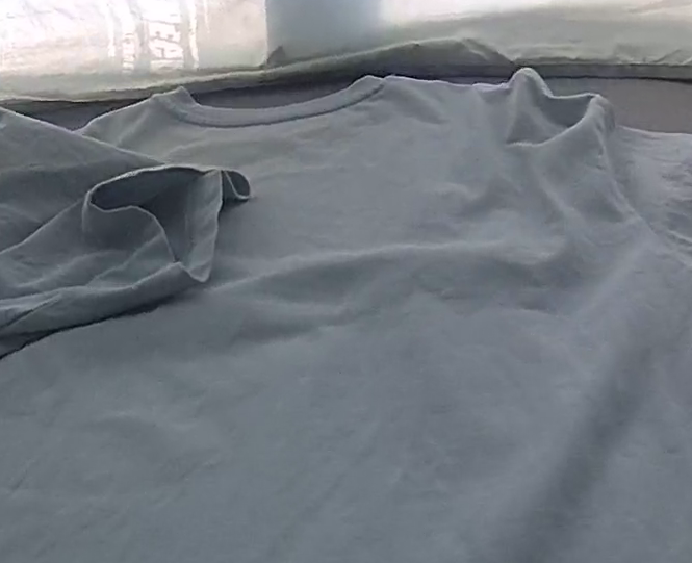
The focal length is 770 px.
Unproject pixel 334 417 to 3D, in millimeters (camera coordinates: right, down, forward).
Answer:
(-4, 53, 299)

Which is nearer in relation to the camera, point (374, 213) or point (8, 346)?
point (8, 346)

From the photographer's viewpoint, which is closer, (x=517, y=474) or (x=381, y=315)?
(x=517, y=474)

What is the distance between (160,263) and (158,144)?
0.18 metres

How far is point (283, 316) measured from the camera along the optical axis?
1.157ft

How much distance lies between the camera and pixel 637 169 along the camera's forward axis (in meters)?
0.43

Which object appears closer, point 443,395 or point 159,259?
point 443,395

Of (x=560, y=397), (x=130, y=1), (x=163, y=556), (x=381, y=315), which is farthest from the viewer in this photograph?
(x=130, y=1)

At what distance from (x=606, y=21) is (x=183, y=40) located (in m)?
0.34

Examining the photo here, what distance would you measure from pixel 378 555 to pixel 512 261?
0.17m

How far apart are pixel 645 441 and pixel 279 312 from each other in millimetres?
172

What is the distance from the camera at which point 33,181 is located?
44.6cm

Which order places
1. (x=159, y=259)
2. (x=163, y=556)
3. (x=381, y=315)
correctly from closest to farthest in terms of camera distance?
1. (x=163, y=556)
2. (x=381, y=315)
3. (x=159, y=259)

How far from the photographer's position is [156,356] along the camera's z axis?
34.5 cm

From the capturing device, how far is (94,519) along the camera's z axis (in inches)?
10.64

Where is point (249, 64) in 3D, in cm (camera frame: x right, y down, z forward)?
(-7.4, -18.2, 62.8)

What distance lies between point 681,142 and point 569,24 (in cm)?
17.3

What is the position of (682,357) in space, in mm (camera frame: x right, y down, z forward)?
(140, 25, 299)

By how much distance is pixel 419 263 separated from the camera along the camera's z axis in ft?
1.22

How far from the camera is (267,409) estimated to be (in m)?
0.31

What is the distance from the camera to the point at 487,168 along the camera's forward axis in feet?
1.47

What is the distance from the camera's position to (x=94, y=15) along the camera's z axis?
24.28 inches

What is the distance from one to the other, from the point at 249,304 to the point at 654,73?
39.2 cm
